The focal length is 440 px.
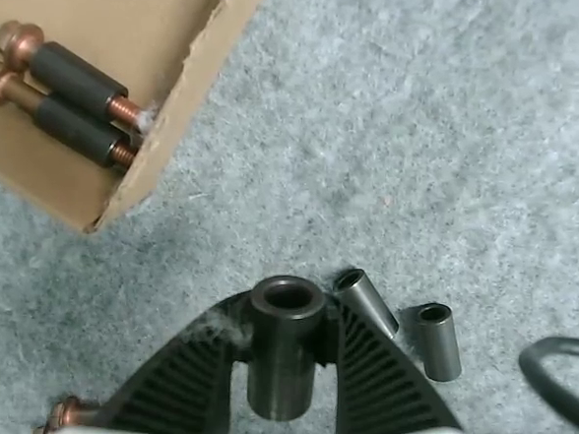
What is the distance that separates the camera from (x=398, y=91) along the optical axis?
188 millimetres

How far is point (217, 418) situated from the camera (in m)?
0.087

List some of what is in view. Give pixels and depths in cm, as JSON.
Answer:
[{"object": "sleeve", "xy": [284, 363], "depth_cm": 11.2}, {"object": "cardboard box", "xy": [161, 26], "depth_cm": 19.4}]

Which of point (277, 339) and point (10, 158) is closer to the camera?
point (277, 339)

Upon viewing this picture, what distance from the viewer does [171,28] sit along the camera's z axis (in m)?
0.194

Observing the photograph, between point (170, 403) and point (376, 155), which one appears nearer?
point (170, 403)

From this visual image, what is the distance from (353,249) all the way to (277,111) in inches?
2.90

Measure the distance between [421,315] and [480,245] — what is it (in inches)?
1.68

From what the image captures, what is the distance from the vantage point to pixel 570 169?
0.611 feet

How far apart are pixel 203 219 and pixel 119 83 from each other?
70mm

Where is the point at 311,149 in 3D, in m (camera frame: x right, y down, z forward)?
(0.010, -0.031, 0.201)

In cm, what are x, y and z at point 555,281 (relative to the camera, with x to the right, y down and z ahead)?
(12.4, 3.0, 20.1)

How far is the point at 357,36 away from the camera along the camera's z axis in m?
0.185

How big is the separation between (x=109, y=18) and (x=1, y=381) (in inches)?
8.48

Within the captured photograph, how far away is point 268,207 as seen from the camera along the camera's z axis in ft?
0.693

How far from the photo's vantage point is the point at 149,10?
0.193m

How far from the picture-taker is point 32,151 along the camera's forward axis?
19.6 cm

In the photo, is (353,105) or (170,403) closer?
(170,403)
